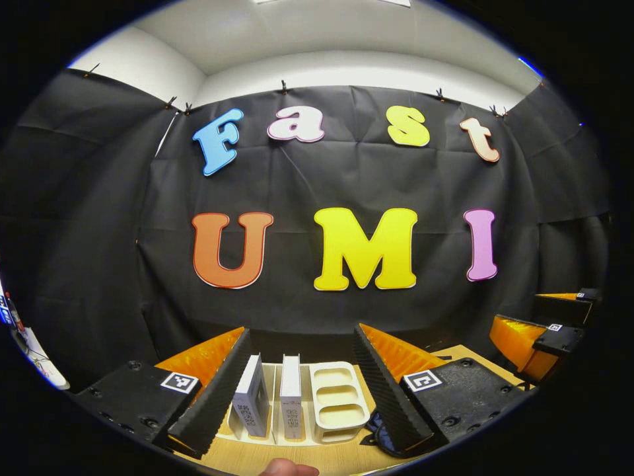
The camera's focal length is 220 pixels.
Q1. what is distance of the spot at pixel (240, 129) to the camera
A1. 67cm.

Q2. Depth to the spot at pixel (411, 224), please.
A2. 61cm.

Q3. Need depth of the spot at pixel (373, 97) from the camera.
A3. 66cm.

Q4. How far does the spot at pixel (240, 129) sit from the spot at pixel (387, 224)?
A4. 66cm.

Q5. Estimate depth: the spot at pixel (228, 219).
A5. 63cm.

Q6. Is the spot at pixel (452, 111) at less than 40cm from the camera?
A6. Nope.

